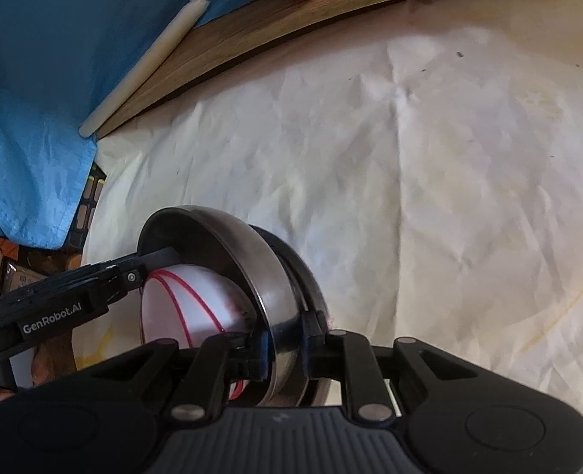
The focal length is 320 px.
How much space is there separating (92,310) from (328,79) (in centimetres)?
22.8

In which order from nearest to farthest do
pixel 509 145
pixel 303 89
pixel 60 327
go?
pixel 60 327, pixel 509 145, pixel 303 89

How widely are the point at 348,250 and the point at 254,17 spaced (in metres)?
0.186

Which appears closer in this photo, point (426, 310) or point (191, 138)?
point (426, 310)

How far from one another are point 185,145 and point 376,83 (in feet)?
0.681

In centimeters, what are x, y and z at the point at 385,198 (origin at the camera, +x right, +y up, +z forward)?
(5.8, 2.4, 19.0)

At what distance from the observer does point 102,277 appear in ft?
0.510

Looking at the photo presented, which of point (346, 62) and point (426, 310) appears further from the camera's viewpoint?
point (346, 62)

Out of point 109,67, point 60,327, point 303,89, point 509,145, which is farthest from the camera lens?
point 109,67

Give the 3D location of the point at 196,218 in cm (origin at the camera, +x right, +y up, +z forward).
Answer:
(-4.2, 0.8, 13.9)

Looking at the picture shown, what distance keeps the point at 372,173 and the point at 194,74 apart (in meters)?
0.176

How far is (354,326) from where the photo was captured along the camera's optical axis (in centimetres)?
18.6

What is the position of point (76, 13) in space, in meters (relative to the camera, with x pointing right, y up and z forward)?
(-0.211, 0.224, 0.202)

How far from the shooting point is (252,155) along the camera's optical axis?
0.263m

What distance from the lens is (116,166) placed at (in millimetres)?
401

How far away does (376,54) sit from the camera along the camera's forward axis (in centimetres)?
20.4

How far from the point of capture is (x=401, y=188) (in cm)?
18.4

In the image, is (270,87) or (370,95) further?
(270,87)

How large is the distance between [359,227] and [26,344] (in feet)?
0.651

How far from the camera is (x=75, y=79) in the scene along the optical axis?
0.276 meters

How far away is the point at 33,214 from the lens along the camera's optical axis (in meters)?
0.313

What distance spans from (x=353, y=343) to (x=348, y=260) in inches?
4.17

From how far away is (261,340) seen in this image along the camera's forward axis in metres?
0.104
